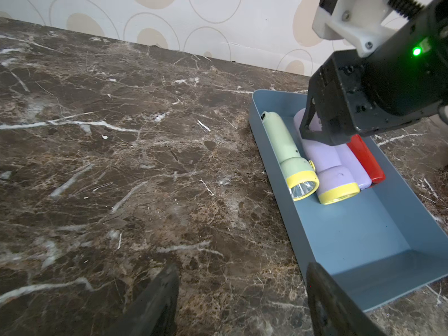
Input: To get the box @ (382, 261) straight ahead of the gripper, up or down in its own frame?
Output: down
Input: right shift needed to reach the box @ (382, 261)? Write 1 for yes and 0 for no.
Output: 1
